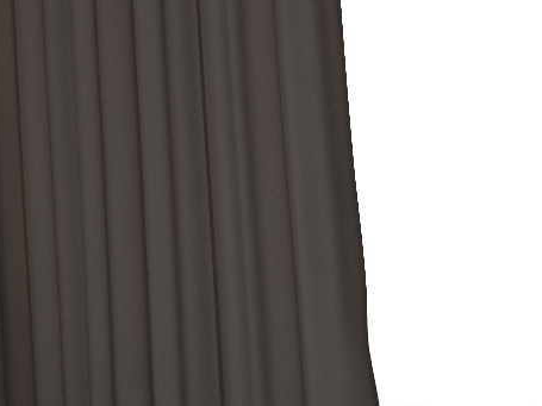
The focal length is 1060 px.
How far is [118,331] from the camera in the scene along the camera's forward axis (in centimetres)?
129

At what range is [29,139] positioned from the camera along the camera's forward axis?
141cm

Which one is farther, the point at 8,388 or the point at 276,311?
the point at 8,388

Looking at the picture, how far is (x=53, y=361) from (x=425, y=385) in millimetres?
4094

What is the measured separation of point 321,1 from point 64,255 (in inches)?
19.9

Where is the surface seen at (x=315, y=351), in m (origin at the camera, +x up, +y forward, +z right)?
(-0.15, 1.11, 0.04)

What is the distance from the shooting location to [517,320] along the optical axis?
8276mm

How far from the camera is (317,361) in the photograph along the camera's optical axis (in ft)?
3.63

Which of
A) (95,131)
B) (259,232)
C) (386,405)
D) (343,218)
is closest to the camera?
(343,218)

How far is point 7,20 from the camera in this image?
145 centimetres

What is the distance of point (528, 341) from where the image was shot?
22.8ft

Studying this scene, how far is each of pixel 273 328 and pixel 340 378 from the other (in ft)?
0.32

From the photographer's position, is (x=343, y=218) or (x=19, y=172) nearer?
(x=343, y=218)

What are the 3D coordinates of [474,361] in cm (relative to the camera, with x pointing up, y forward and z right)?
(-89, 610, 114)

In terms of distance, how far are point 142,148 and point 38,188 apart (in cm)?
22

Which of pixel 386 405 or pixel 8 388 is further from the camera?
pixel 386 405

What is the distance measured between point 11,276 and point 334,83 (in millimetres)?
610

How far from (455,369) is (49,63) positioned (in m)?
4.72

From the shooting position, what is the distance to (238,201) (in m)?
1.19

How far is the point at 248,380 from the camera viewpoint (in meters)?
1.18

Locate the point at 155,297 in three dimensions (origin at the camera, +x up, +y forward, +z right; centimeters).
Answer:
(-11, 125, -14)

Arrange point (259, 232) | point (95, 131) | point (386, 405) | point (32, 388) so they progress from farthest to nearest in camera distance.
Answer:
point (386, 405) > point (32, 388) > point (95, 131) > point (259, 232)

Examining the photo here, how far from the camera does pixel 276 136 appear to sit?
1166 mm
